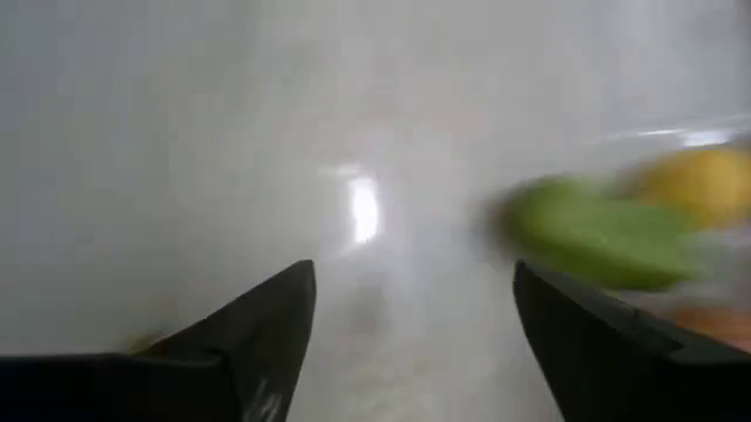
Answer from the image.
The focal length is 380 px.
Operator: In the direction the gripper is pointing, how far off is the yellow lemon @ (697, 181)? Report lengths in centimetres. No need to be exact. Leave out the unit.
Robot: 11
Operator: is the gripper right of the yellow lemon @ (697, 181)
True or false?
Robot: False.
